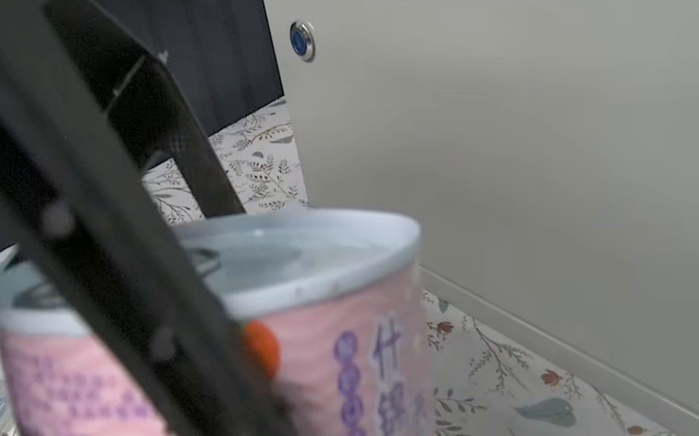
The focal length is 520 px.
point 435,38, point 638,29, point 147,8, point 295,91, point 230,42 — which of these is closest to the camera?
point 638,29

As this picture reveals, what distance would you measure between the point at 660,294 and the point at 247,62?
66.6 cm

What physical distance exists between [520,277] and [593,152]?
0.10m

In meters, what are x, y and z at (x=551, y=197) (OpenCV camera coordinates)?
(0.107, -0.009, 0.290)

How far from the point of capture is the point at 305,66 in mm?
404

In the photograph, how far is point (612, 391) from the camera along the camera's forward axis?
1.044 ft

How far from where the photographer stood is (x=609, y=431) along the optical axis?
0.992 feet

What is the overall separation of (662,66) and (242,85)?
66.1 cm

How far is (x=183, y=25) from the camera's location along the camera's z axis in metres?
0.71

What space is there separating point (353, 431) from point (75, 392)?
3.6cm

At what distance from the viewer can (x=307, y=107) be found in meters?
0.43

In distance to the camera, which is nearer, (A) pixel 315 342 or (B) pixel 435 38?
(A) pixel 315 342

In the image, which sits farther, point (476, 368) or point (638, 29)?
point (476, 368)

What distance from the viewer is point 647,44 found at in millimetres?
222

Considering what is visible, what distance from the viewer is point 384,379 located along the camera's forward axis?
0.07 m

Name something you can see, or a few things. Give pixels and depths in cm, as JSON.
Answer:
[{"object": "pink-labelled can", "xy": [359, 384], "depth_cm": 6.9}]

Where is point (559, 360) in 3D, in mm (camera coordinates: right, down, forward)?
(133, 87, 339)

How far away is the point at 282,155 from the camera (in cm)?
64.2
